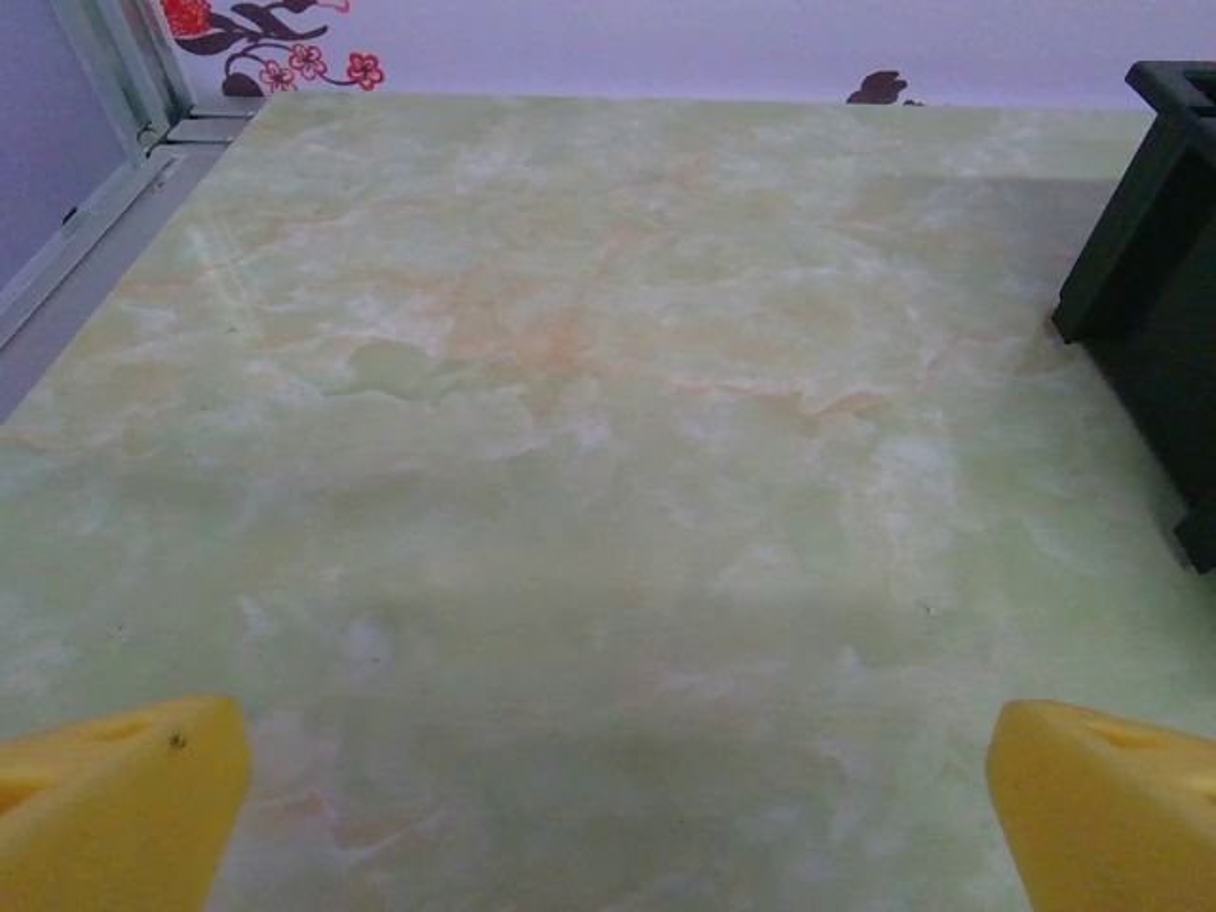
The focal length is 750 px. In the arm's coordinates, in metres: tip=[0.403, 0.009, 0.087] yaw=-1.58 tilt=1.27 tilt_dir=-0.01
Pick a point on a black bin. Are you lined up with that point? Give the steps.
Black bin: pixel (1137, 295)
Where the gripper would land, going straight down: (613, 857)
Gap right in the image ≈ 0.159 m
Gap up in the image ≈ 0.149 m
Image right, in the arm's axes = (cos(yaw), sin(yaw)) = (cos(-1.58), sin(-1.58)) = (-0.009, -1.000)
Image up, in the arm's axes = (-sin(yaw), cos(yaw)) = (1.000, -0.009)
Move = gap right × image right + gap up × image up = 0.159 × (-0.009, -1.000) + 0.149 × (1.000, -0.009) = (0.148, -0.160) m
New position = tip + move = (0.403, 0.009) + (0.148, -0.160) = (0.551, -0.151) m
Distance to move = √(0.148² + (-0.160)²) = 0.218 m
Lined up (within 0.02 m)? 0.218 ≥ 0.02, so no
